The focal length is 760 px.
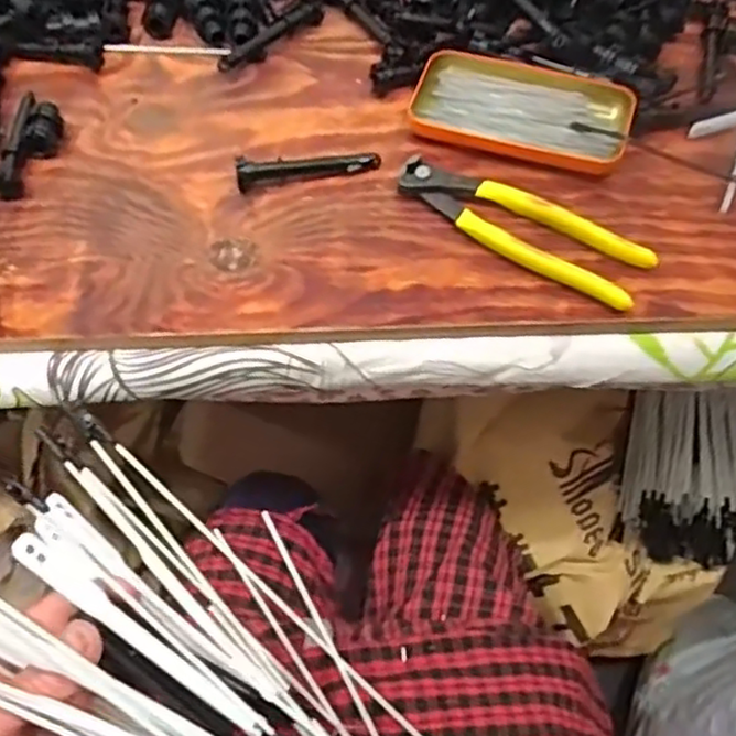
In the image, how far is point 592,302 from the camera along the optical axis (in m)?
0.46

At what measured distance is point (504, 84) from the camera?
538 millimetres

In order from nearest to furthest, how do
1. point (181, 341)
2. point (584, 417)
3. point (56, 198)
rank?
point (181, 341), point (56, 198), point (584, 417)

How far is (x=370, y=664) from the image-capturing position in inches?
21.04

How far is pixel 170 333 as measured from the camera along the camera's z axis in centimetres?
45.3

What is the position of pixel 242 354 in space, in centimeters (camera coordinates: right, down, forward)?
(-7.5, -0.8, 45.6)

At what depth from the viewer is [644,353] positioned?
46.0cm

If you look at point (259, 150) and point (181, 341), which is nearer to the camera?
point (181, 341)

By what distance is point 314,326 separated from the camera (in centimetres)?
45.3

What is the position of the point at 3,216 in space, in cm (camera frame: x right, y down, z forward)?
(-23.6, -9.8, 49.6)

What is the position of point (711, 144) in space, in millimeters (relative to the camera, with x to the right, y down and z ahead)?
(233, -151, 518)

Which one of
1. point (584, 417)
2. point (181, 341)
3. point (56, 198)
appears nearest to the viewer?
point (181, 341)

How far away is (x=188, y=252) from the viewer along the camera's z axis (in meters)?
0.48

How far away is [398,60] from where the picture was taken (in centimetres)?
54.3

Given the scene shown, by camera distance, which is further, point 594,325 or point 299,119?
point 299,119

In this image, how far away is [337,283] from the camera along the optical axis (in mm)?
465

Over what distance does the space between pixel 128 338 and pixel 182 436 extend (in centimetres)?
35.5

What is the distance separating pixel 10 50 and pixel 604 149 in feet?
1.42

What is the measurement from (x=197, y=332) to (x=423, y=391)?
152mm

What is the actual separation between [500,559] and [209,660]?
1.116 ft

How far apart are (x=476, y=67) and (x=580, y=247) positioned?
0.16m

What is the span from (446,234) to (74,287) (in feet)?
0.77

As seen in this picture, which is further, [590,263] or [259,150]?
[259,150]
